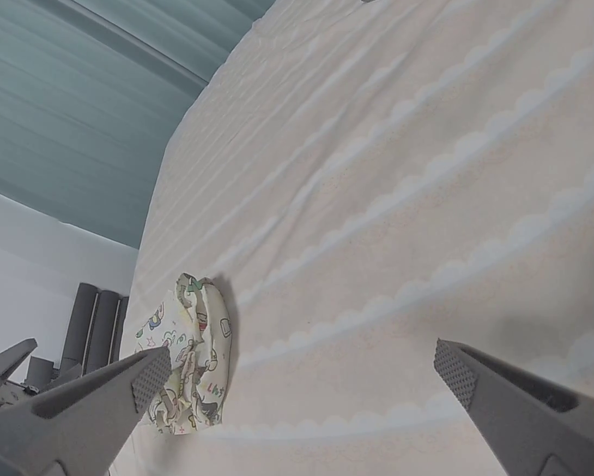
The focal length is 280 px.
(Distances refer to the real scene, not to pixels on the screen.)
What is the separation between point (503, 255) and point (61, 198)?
2.518m

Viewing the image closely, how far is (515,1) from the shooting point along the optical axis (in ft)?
0.548

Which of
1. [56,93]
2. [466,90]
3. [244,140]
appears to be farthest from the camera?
[56,93]

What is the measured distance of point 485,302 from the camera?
5.92 inches

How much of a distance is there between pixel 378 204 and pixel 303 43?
440 millimetres

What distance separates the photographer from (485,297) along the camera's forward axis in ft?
0.496

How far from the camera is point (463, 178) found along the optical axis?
0.183 meters

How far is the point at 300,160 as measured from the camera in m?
0.348

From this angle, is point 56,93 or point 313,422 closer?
point 313,422

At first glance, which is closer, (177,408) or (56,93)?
(177,408)

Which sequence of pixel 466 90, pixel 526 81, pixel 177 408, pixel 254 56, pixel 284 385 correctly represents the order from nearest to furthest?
pixel 526 81 → pixel 466 90 → pixel 284 385 → pixel 177 408 → pixel 254 56

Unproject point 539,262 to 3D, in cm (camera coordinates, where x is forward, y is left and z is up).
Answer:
(13.2, -13.9, -1.7)

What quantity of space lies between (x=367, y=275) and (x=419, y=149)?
0.371 feet

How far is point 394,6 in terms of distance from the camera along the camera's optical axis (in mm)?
299

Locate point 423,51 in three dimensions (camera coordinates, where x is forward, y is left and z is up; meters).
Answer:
(0.239, -0.132, 0.189)

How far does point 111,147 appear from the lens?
1.581m

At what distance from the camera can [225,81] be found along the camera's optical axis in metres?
0.898

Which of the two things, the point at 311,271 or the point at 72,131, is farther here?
the point at 72,131

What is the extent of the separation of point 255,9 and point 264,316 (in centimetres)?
145.4

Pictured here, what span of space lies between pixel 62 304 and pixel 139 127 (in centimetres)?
146.1

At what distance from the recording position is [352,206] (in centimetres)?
25.6

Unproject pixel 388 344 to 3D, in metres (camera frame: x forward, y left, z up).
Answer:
(0.189, -0.064, -0.075)

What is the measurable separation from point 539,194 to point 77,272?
2591mm
